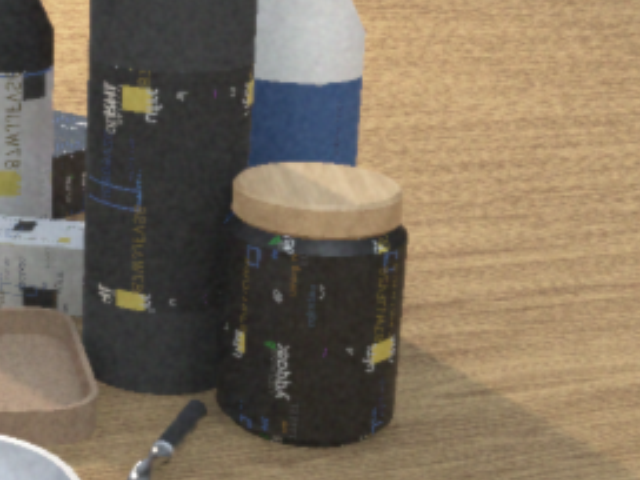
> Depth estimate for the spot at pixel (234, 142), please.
612 mm.
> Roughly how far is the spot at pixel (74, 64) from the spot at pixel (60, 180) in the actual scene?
545 mm.
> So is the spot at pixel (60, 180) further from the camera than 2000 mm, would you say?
No.
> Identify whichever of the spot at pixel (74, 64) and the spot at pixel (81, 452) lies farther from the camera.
The spot at pixel (74, 64).
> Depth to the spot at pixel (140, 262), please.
612 mm.
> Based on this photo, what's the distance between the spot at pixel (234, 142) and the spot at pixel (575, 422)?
195 mm.
